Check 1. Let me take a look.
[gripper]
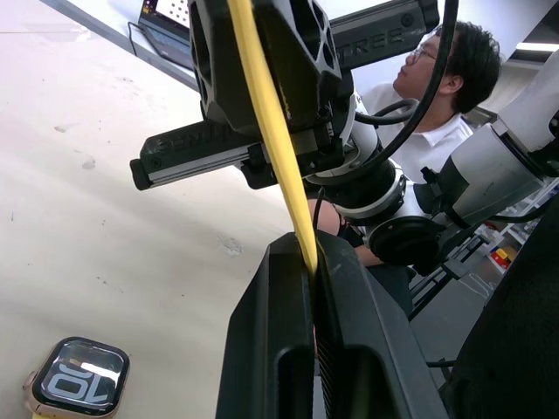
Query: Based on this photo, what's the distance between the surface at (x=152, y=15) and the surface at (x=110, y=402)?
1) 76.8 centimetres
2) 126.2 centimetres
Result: 2) 126.2 centimetres
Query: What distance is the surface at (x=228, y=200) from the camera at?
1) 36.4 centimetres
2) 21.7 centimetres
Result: 1) 36.4 centimetres
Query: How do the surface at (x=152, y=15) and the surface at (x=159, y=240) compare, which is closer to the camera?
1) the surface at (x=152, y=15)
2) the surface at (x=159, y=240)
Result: 2) the surface at (x=159, y=240)
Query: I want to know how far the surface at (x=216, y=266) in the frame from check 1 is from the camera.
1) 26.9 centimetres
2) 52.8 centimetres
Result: 1) 26.9 centimetres
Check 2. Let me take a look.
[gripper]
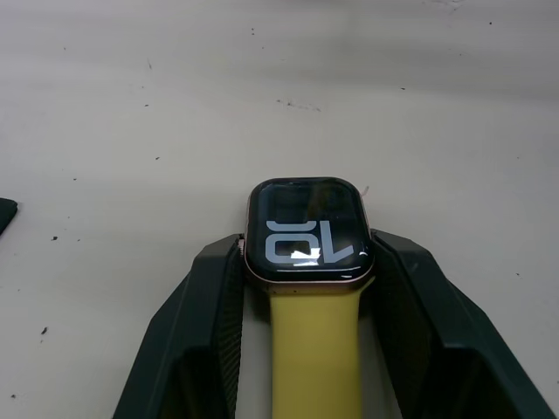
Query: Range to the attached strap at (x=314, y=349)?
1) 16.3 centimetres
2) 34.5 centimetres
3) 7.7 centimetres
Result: 3) 7.7 centimetres
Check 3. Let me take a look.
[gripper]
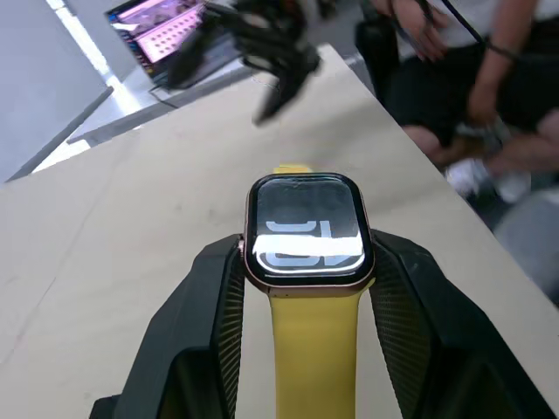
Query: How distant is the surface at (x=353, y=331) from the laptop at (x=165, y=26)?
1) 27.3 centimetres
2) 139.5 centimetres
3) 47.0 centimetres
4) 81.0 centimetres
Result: 2) 139.5 centimetres
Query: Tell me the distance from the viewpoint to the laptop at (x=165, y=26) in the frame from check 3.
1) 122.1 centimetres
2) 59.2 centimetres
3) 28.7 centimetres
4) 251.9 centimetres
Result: 1) 122.1 centimetres
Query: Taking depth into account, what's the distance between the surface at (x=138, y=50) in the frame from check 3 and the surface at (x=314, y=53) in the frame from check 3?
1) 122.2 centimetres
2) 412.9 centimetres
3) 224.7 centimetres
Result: 1) 122.2 centimetres
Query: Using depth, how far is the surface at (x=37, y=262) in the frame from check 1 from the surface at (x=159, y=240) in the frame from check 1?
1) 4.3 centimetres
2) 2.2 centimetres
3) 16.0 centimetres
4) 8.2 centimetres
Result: 4) 8.2 centimetres
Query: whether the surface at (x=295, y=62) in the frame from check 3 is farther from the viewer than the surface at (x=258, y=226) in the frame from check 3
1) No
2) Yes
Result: 2) Yes
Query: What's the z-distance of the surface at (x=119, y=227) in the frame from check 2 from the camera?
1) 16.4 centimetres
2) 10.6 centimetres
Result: 2) 10.6 centimetres
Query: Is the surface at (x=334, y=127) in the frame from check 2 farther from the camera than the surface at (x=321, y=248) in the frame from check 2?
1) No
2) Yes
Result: 2) Yes
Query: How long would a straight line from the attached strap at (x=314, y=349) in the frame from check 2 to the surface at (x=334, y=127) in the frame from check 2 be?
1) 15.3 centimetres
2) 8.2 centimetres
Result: 2) 8.2 centimetres
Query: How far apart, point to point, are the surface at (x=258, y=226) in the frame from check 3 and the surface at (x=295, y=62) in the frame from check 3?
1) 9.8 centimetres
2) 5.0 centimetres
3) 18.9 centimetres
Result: 3) 18.9 centimetres
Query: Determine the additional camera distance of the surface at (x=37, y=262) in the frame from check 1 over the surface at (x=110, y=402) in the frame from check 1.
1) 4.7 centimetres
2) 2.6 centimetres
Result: 1) 4.7 centimetres
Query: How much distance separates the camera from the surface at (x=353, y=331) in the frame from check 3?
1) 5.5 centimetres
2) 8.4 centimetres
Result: 2) 8.4 centimetres
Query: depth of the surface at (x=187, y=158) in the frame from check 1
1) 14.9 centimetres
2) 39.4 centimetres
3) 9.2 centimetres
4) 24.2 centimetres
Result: 1) 14.9 centimetres
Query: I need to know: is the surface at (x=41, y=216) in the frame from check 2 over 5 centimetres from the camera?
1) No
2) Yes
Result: 2) Yes
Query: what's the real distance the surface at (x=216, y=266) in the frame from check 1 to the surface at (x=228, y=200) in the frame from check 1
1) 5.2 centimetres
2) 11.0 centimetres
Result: 2) 11.0 centimetres
